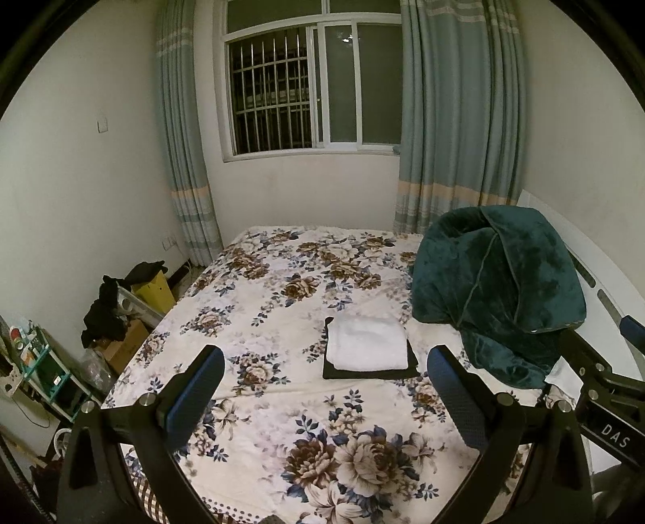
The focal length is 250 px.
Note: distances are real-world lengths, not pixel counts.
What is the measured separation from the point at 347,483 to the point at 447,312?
70.7cm

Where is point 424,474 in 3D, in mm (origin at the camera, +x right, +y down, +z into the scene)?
(266, 535, 460)

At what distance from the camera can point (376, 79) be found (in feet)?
4.188

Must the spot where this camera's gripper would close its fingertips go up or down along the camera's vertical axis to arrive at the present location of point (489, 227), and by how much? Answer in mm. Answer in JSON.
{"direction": "up", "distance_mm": 248}

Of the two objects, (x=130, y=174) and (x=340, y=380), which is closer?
(x=340, y=380)

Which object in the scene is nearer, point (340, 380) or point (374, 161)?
point (340, 380)

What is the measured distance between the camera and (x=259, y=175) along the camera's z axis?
69.56 inches

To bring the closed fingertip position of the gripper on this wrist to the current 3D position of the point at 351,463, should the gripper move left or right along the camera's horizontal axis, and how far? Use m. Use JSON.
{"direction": "right", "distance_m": 0.073}

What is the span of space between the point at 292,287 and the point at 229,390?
55.8cm

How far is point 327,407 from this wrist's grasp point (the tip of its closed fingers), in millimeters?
642

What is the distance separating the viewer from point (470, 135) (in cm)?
119.6

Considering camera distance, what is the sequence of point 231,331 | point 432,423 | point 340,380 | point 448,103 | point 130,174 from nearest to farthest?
1. point 432,423
2. point 340,380
3. point 231,331
4. point 448,103
5. point 130,174

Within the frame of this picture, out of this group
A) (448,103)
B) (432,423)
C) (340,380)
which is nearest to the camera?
(432,423)

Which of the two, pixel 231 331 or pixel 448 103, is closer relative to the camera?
pixel 231 331

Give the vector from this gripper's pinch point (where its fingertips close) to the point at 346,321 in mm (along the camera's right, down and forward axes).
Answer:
(78, 126, 707)

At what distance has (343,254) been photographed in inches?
52.81

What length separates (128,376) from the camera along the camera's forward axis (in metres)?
0.701

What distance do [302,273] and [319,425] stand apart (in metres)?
0.748

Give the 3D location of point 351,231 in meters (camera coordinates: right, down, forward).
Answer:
(0.174, -0.264, 1.555)

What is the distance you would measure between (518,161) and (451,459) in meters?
1.708

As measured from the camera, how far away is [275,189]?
5.929 ft

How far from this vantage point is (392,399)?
67.5 cm

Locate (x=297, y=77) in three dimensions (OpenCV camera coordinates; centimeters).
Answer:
(-20.0, -147.8, 144.5)

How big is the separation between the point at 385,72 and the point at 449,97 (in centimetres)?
46.1

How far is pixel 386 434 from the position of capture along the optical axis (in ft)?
1.900

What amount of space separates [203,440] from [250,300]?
2.103 feet

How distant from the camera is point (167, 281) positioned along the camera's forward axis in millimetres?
1904
